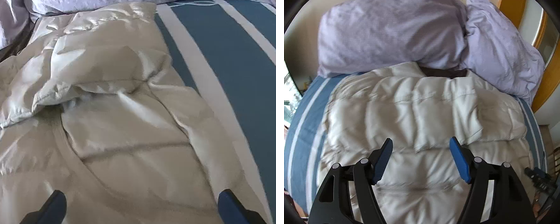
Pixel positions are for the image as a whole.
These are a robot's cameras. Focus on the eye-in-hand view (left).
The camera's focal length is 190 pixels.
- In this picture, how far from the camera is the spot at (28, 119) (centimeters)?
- roughly 17.7cm
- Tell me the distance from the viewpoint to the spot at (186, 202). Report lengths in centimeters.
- roughly 11.7cm
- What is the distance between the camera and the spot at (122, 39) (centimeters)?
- roughly 18.5cm
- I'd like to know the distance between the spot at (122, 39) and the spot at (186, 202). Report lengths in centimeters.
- roughly 15.8cm
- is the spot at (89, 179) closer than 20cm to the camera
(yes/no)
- yes
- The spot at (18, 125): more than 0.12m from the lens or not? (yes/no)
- yes
